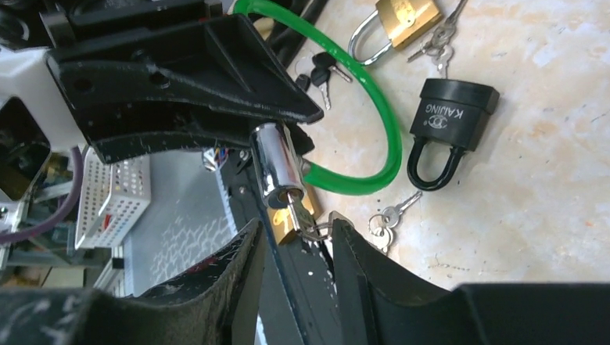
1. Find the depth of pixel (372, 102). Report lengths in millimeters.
347
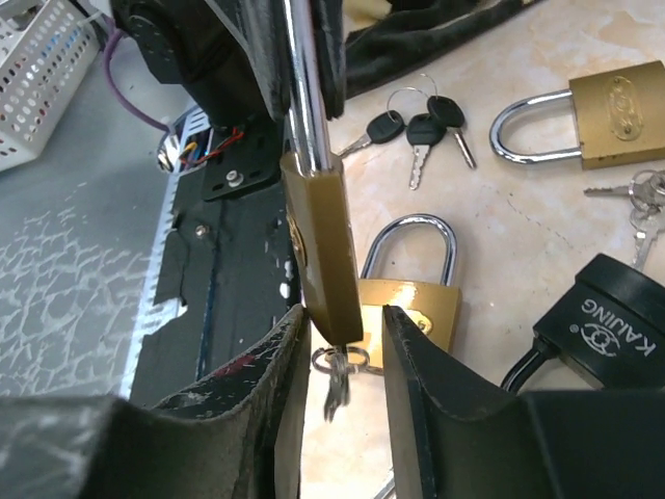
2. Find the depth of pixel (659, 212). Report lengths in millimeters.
216
